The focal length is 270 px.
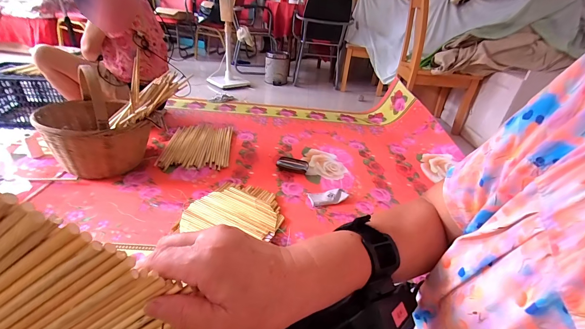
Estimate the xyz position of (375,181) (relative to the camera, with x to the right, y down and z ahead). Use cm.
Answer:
(42.1, 8.7, 138.0)

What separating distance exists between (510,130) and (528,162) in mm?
34

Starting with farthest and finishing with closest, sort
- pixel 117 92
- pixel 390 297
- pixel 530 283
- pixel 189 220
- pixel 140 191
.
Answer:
pixel 117 92 → pixel 140 191 → pixel 189 220 → pixel 390 297 → pixel 530 283

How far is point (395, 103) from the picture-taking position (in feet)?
6.59

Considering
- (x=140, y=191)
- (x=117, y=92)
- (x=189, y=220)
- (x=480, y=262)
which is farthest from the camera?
(x=117, y=92)

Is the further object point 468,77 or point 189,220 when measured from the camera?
point 468,77

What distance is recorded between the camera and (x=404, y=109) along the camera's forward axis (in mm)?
1949

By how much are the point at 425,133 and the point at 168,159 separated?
1559 mm

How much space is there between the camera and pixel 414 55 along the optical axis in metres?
2.23

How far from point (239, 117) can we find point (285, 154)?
1.721 feet

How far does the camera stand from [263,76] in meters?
2.56

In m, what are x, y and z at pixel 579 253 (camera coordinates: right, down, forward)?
(0.166, 0.052, 0.157)

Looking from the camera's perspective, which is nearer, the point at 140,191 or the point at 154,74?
the point at 140,191

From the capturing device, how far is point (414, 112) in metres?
1.88

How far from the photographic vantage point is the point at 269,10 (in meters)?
2.49

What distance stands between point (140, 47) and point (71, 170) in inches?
26.58

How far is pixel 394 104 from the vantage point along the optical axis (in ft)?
6.59

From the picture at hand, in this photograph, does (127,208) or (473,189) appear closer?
(473,189)

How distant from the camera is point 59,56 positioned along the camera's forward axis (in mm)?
1191

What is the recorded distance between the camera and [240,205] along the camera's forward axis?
1076 mm

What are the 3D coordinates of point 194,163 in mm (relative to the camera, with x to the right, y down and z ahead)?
(-474, -3, 1316)

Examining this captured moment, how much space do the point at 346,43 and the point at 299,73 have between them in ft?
1.75

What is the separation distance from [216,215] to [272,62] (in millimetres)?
1783
